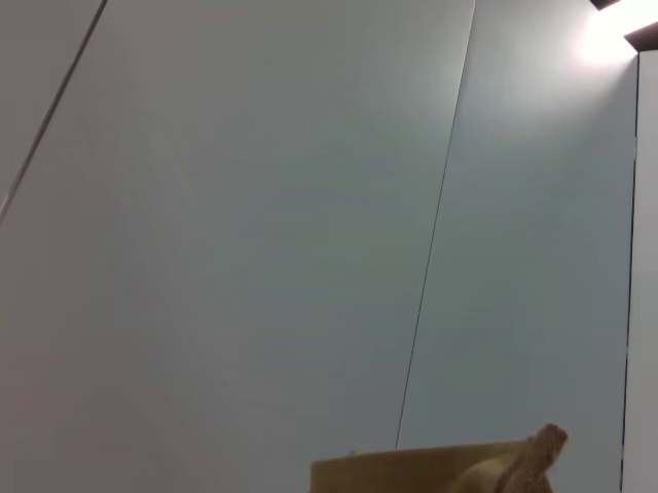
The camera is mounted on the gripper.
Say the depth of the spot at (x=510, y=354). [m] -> approx. 0.758m
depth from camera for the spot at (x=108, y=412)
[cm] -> approx. 48.7cm
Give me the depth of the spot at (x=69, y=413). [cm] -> approx. 47.0cm
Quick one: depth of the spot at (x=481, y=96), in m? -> approx. 0.827m
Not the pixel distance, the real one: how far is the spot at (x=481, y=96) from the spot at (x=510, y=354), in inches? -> approx. 13.3in
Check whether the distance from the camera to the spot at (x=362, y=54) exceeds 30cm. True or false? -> true
